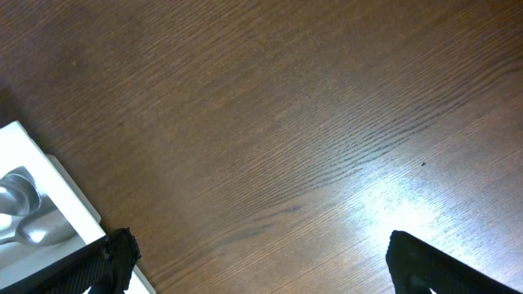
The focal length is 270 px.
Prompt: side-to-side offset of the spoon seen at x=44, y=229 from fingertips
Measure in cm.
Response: Left 20.4 cm.

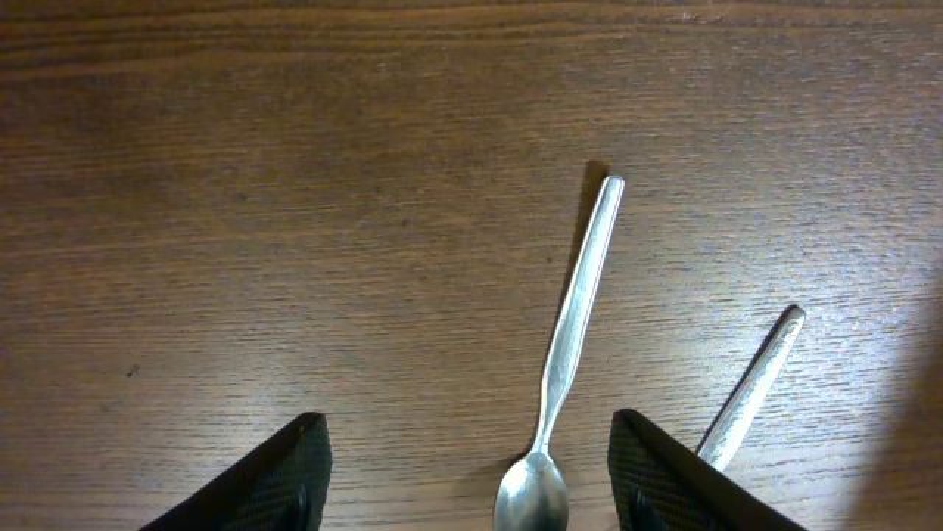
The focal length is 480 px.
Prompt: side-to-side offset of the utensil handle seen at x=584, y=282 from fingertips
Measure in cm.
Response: Right 3.4 cm.

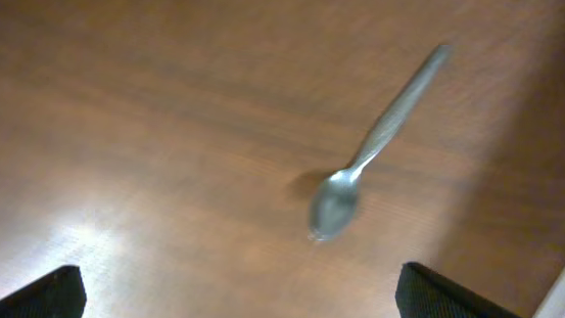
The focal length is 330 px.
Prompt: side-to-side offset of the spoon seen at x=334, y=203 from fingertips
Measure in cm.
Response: Right 5.9 cm.

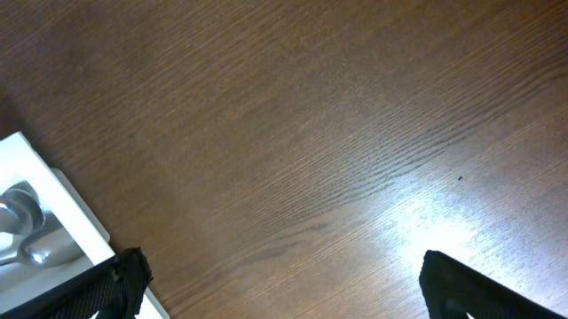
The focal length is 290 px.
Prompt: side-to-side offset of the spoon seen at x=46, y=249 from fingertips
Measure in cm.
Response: Left 20.5 cm.

